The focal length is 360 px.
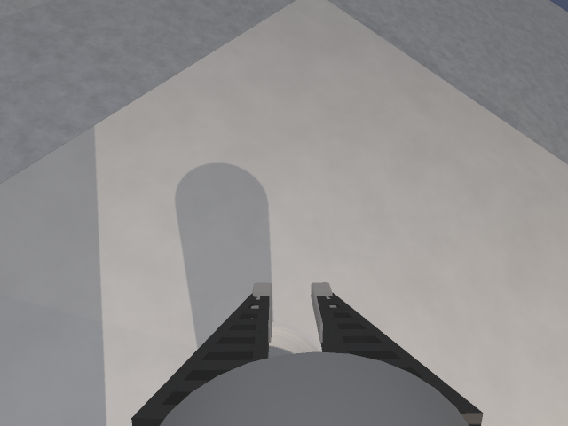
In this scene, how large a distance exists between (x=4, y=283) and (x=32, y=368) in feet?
0.257

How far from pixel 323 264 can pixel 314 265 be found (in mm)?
11

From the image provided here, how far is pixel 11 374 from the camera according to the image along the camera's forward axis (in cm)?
27.8

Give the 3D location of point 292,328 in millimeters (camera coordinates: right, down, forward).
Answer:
(6, 81, 248)

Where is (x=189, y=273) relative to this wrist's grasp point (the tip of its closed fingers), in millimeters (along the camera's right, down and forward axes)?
(-97, 30, 213)

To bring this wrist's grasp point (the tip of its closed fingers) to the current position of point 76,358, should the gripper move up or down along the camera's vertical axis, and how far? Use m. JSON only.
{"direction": "down", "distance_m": 0.090}

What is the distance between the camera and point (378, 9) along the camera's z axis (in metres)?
2.381

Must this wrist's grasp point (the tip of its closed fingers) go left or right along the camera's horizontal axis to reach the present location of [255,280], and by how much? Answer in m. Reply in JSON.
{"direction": "left", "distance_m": 0.033}

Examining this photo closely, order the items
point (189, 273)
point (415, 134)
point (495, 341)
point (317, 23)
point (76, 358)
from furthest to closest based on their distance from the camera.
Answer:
point (317, 23) > point (415, 134) > point (495, 341) > point (189, 273) > point (76, 358)

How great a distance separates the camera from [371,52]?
0.640 m

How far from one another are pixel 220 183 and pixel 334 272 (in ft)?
0.547

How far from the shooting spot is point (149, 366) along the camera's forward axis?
1.009ft

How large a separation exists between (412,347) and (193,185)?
301 millimetres

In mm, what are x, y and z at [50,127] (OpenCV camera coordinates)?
(-842, -308, 1281)

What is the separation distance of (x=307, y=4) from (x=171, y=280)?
567 mm

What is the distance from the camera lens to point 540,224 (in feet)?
1.788

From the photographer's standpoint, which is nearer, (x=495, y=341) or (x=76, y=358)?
(x=76, y=358)

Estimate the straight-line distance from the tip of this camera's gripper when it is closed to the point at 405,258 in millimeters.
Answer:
334

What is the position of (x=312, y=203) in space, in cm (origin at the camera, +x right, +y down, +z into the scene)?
(3.6, -1.2, 44.1)

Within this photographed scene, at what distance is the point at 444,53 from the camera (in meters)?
2.345

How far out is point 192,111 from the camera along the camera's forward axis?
1.500 ft

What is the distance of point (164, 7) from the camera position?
1774 millimetres

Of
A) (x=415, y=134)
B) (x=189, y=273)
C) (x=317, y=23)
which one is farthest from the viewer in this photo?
(x=317, y=23)

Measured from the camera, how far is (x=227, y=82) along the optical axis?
501 mm

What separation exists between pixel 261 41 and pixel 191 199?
31.6cm
